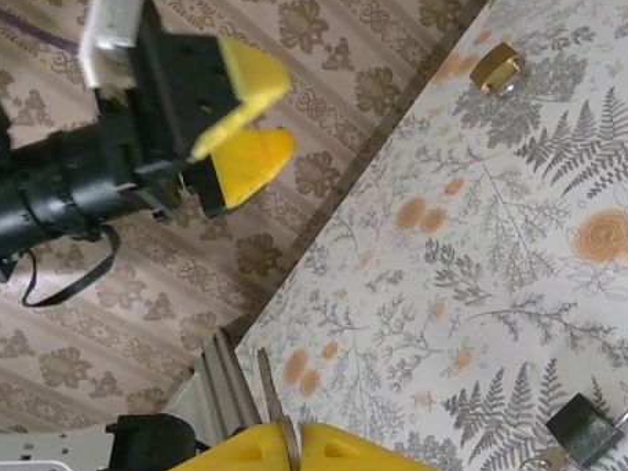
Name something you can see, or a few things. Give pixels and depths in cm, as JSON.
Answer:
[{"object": "key", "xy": [552, 462], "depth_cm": 31.4}, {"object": "brass padlock", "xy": [496, 64], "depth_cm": 55.3}]

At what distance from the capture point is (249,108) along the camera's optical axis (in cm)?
25.1

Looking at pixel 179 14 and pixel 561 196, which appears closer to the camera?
pixel 561 196

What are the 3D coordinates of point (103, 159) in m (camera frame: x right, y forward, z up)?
(-0.111, 0.278, 0.040)

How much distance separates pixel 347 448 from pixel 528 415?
30.6cm

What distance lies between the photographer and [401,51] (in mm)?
748

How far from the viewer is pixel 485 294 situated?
1.395ft

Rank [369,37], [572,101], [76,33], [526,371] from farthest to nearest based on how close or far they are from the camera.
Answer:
[369,37] → [76,33] → [572,101] → [526,371]

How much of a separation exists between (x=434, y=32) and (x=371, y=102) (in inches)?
5.10

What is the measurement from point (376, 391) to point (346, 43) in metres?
0.468

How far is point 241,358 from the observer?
2.230 feet

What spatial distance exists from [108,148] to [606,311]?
30.8cm

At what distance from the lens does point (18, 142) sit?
2.055 feet

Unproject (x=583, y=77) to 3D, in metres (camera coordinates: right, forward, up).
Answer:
(0.230, 0.472, 0.135)

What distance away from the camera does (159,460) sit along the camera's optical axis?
424 millimetres

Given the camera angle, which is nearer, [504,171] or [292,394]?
[504,171]

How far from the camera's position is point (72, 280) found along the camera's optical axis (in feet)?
2.265

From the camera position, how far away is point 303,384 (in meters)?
0.548
